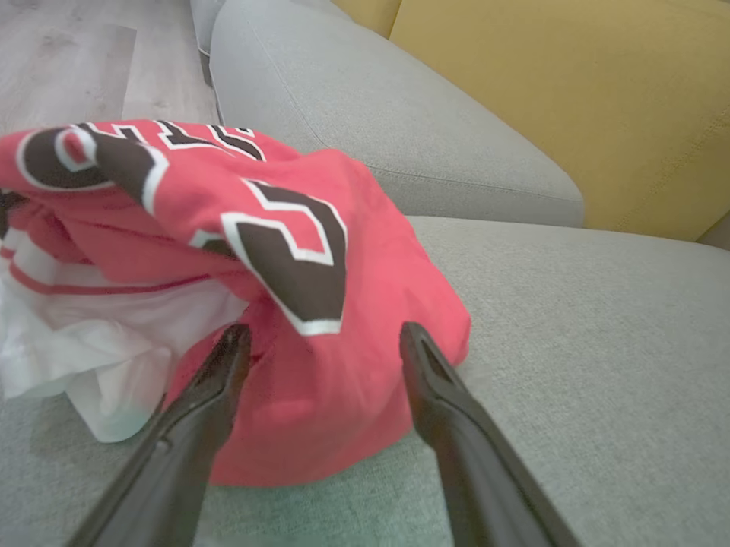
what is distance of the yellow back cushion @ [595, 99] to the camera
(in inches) Approx. 30 in
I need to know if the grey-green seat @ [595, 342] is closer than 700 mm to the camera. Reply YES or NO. YES
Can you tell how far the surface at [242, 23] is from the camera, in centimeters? Approx. 97 cm
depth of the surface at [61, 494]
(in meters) Approx. 0.14 m
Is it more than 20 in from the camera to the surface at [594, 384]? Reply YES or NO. NO
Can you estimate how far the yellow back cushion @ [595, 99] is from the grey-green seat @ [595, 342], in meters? Approx. 0.66 m
